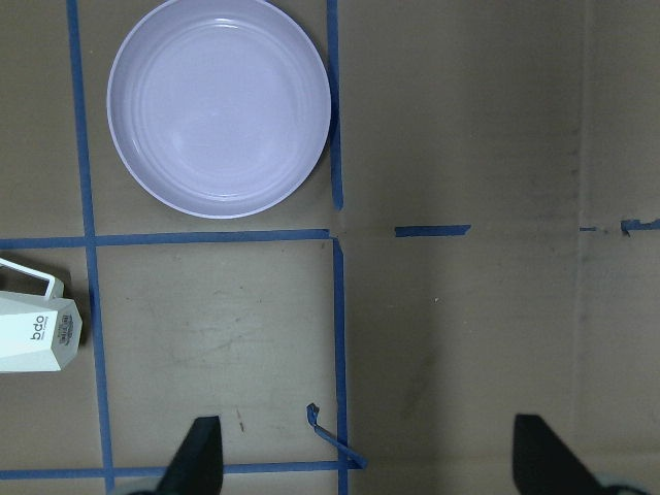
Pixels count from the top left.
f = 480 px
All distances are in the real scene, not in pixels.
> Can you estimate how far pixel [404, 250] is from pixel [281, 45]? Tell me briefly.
Roughly 22.3 cm in a straight line.
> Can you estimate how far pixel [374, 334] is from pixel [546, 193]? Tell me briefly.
Roughly 21.8 cm in a straight line.
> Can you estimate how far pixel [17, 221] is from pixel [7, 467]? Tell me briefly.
Roughly 25.6 cm in a straight line.
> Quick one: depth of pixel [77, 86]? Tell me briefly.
It's roughly 44.6 cm from the lens.
